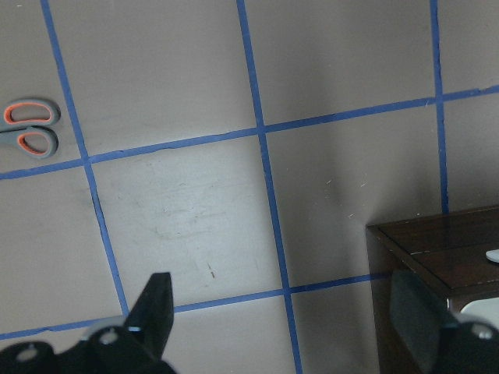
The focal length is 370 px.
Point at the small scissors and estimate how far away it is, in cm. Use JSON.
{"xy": [14, 130], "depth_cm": 47.8}
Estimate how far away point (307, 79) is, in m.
0.47
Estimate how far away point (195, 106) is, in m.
0.48
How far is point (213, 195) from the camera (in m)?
0.50
